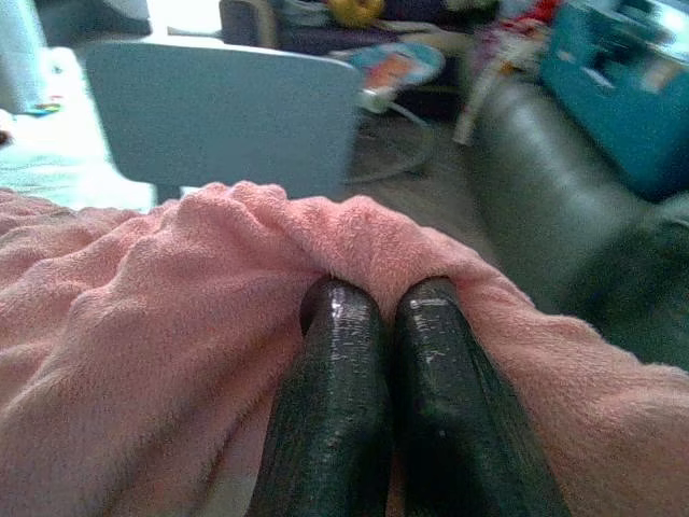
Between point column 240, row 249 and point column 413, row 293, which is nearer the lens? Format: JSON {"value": "point column 413, row 293"}
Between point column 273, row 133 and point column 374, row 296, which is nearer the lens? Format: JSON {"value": "point column 374, row 296"}
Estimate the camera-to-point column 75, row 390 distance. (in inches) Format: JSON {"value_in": 3.0}
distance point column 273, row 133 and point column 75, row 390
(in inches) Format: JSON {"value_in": 21.6}
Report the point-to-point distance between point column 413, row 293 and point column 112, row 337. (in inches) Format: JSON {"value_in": 2.3}
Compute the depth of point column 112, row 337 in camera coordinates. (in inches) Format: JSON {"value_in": 3.3}
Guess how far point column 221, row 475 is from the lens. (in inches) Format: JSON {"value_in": 3.2}
